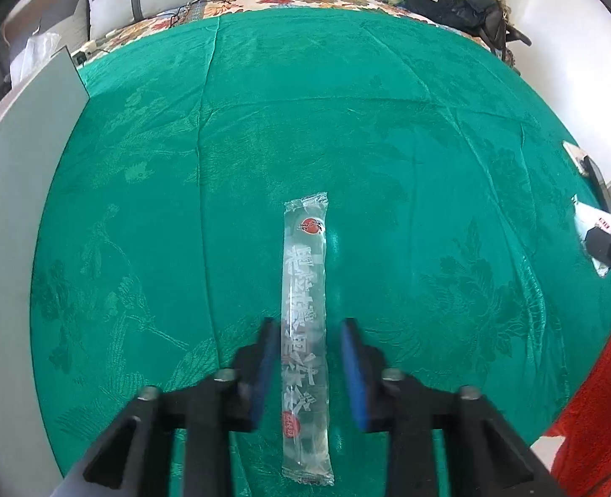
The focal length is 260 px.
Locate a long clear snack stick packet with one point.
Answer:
(305,331)

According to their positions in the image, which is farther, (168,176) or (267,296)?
(168,176)

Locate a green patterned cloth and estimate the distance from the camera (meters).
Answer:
[346, 139], 0.183 meters

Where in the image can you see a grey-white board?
(13, 205)

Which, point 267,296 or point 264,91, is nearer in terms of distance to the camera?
point 267,296

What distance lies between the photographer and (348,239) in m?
0.15

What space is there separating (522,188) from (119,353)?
35.1 centimetres

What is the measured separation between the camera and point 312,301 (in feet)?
0.41

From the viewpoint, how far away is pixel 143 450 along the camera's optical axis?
1.61 inches

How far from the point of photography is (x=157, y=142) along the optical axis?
0.576 feet

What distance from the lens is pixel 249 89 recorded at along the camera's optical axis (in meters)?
0.20

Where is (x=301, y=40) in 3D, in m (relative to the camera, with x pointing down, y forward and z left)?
(-0.279, 0.264, 0.007)

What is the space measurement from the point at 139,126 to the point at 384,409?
269 millimetres

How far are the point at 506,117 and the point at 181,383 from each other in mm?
438

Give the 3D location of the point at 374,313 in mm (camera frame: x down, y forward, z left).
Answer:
(35, 132, -37)

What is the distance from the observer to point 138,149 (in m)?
0.17

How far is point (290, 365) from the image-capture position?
10.9 centimetres

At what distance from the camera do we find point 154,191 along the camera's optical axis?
15.6 cm

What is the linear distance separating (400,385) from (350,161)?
14.7 centimetres

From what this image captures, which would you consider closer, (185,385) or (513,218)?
(185,385)
